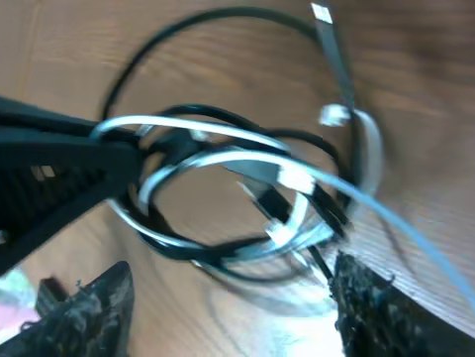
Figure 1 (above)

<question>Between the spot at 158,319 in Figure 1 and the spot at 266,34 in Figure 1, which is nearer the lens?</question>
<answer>The spot at 266,34 in Figure 1</answer>
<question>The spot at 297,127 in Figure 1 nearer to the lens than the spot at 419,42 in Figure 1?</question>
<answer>No</answer>
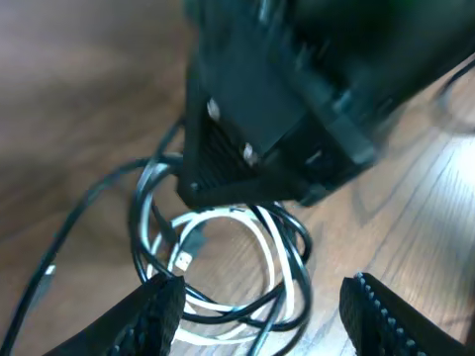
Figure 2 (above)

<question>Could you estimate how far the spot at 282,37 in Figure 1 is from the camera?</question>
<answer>Roughly 0.308 m</answer>
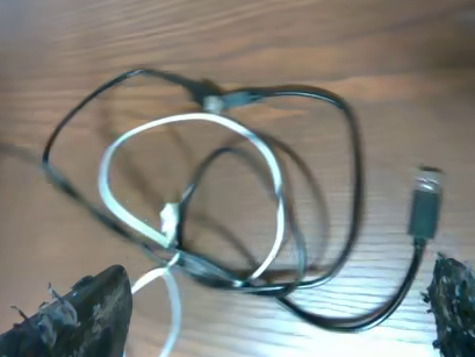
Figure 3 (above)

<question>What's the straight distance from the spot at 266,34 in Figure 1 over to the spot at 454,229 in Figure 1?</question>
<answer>Roughly 0.236 m</answer>
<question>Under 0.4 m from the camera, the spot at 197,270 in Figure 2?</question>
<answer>Yes</answer>
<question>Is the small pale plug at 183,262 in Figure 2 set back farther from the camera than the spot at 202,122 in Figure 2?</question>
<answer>Yes</answer>
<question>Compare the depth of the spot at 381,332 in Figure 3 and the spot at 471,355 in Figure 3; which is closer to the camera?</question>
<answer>The spot at 471,355 in Figure 3</answer>
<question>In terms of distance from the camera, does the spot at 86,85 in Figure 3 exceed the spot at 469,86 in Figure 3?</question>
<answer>Yes</answer>
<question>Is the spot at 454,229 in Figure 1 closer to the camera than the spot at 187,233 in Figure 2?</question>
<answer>Yes</answer>
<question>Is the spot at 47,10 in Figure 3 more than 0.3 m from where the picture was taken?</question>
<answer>Yes</answer>
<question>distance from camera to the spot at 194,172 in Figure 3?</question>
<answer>Roughly 0.301 m</answer>
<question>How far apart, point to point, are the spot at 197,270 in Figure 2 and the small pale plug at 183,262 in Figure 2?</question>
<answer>Roughly 0.013 m</answer>
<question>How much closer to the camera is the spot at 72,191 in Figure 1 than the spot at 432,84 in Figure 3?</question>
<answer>0.088 m</answer>
